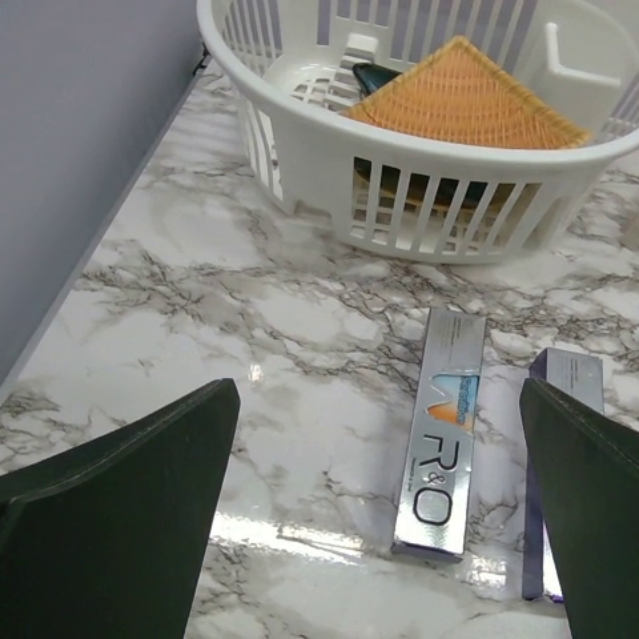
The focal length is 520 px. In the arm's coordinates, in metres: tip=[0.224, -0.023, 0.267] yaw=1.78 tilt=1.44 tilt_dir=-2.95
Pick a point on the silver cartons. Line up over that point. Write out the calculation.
Silver cartons: at (443, 446)
Where the gripper would land: (337, 548)
Offset right in the image ≈ 0.069 m
Offset up in the image ≈ 0.062 m
Image right, in the arm's axes = (cos(yaw), sin(yaw)) = (cos(1.78), sin(1.78)) = (-0.208, 0.978)
Image up, in the arm's axes = (-sin(yaw), cos(yaw)) = (-0.978, -0.208)
Move = offset right × image right + offset up × image up = 0.069 × (-0.208, 0.978) + 0.062 × (-0.978, -0.208) = (-0.075, 0.055) m
Target = tip + move = (0.224, -0.023) + (-0.075, 0.055) = (0.149, 0.032) m
Length of the move = √((-0.075)² + 0.055²) = 0.093 m
Lined up already (within 0.02 m)? 0.093 ≥ 0.02, so no
